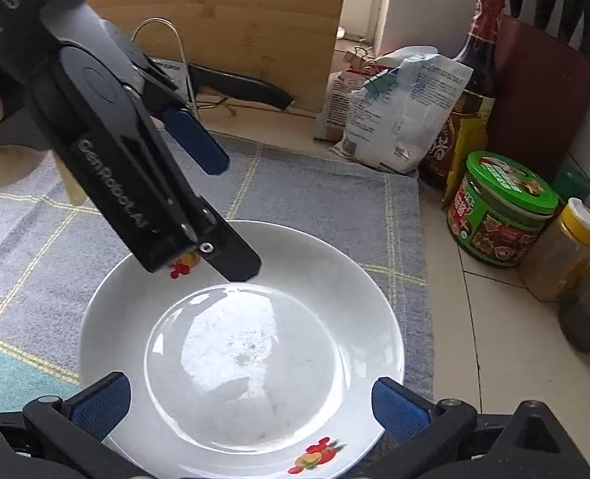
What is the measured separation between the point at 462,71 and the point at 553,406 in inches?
12.60

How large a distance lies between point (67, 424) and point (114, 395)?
1.58 inches

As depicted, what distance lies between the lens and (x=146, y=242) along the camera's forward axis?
0.114 metres

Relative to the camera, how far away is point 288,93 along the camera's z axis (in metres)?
0.394

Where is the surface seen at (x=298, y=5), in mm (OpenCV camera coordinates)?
(12, -268, 366)

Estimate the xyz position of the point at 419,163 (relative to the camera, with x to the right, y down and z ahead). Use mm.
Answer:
(149, -93, 428)

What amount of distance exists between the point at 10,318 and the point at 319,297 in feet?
0.766

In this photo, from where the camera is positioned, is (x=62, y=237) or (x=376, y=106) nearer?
(x=62, y=237)

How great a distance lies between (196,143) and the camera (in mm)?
226

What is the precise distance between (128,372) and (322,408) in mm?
115

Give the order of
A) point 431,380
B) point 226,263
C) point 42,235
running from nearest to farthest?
point 226,263, point 431,380, point 42,235

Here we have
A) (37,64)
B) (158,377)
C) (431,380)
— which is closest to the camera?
(37,64)

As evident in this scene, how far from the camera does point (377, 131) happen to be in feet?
1.312

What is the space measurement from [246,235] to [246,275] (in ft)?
0.290

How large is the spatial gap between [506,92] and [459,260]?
200 mm

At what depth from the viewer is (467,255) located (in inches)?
13.65

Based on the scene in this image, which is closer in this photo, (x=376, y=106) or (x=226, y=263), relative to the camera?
(x=226, y=263)

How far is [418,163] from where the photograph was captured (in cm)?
40.0

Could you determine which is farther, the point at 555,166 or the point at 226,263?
the point at 555,166

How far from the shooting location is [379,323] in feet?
0.705

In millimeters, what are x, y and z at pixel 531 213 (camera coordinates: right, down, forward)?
(214, -31, 289)

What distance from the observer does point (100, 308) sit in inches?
7.83

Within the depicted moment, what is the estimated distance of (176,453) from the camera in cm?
15.1
